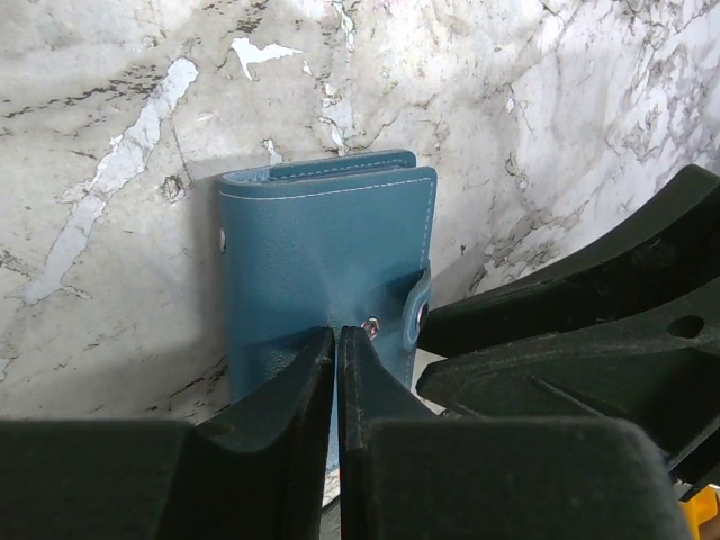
the surface at (159, 375) camera range (inches):
5.1
farther from camera (the surface at (699, 134) vs the surface at (663, 326)):
surface at (699, 134)
the surface at (506, 191) distance from lens (inches):
9.2
distance camera to the surface at (576, 200) (inches):
11.8
the surface at (314, 150) ↔ the surface at (663, 326) distance (inches):
4.5
